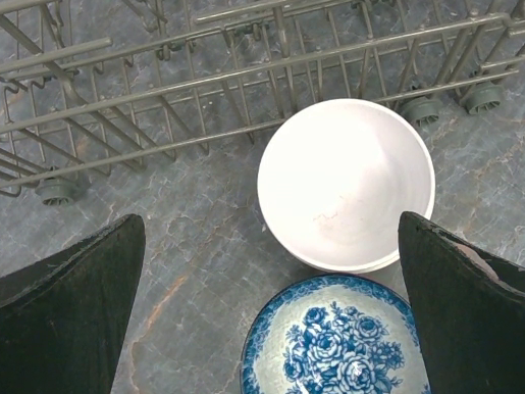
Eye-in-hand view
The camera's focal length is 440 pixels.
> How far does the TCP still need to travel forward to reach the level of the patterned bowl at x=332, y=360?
10 mm
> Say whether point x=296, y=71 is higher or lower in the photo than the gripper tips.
higher
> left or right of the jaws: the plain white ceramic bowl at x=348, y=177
right
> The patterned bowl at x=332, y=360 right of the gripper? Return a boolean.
true
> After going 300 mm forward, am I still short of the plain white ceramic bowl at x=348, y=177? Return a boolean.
false
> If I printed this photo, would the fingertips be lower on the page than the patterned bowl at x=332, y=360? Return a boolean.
false
